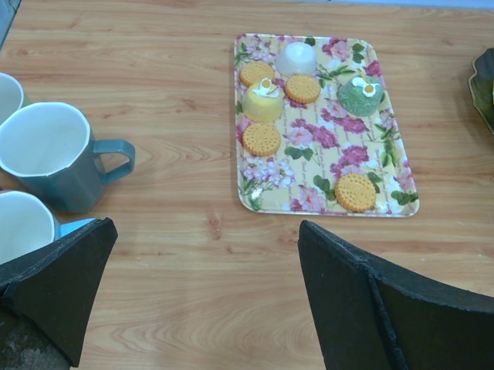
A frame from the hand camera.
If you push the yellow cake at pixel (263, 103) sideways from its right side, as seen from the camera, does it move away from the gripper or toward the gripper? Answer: toward the gripper
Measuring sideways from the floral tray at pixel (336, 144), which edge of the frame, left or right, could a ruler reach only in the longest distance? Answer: left
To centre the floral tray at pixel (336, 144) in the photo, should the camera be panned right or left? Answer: right
